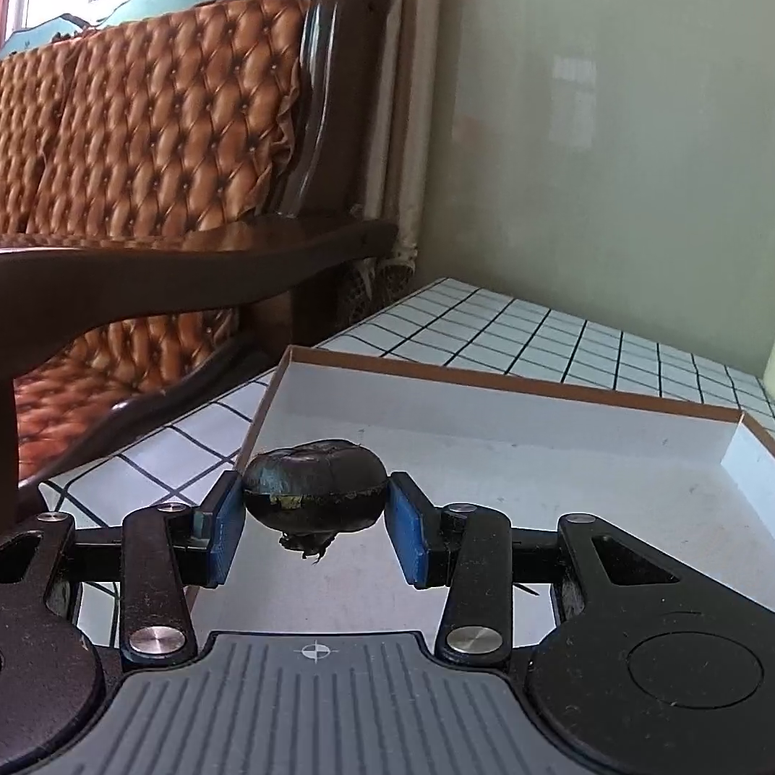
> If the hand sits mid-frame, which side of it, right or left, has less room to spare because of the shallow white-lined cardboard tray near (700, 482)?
Right.
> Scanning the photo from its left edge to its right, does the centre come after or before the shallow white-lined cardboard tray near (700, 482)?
Before.
